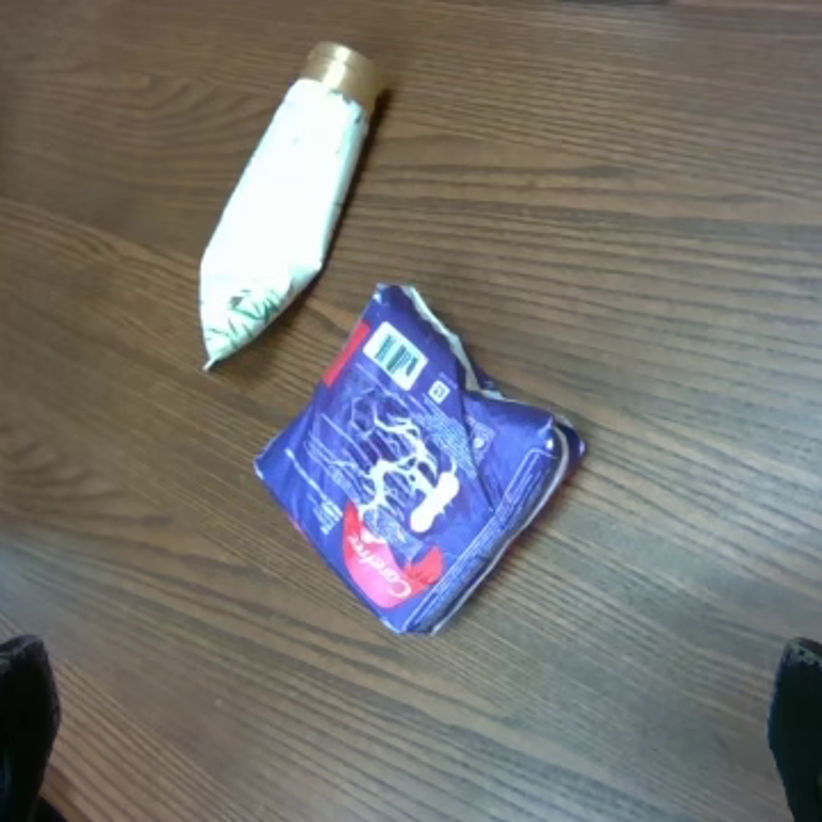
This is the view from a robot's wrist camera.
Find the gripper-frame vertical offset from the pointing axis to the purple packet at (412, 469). down by 9.8 cm
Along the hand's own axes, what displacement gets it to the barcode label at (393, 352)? left by 0.9 cm, down by 5.4 cm, forward by 26.6 cm
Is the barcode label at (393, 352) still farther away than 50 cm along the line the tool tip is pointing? no
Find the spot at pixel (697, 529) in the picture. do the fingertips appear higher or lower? lower
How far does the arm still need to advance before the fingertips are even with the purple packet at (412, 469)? approximately 22.9 cm
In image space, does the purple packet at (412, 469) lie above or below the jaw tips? above
